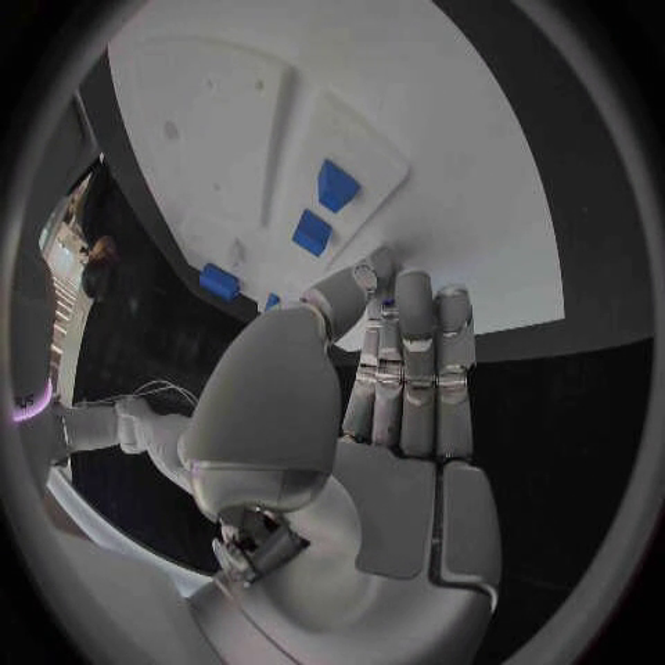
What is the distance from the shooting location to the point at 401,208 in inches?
3.96

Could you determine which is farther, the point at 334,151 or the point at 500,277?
the point at 500,277

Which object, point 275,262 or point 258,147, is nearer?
point 258,147

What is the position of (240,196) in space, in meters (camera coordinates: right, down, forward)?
(-0.072, -0.082, 0.119)

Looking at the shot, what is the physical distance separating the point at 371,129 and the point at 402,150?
0.055 ft

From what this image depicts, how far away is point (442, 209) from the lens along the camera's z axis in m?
0.091

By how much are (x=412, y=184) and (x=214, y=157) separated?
0.413ft

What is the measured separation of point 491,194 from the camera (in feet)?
0.226

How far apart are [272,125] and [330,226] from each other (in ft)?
0.206

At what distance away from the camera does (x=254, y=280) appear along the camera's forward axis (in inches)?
10.04

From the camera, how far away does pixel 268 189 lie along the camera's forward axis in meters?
0.109

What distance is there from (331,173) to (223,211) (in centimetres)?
11.8

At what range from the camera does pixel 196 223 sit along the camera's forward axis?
6.59 inches

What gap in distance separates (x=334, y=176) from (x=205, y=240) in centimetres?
19.9

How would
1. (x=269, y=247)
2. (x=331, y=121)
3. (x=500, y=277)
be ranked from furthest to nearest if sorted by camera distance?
(x=269, y=247) > (x=500, y=277) > (x=331, y=121)

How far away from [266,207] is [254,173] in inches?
1.07

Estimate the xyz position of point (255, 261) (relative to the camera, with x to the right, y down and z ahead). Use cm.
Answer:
(-9.3, -6.7, 20.5)

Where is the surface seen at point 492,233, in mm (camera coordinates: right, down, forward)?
(97, -49, 87)

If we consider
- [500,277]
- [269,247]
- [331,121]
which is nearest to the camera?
[331,121]

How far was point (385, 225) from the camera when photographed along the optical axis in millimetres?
115

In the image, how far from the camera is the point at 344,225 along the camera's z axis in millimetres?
117

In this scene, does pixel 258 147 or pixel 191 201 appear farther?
pixel 191 201

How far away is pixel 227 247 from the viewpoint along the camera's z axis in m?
0.196
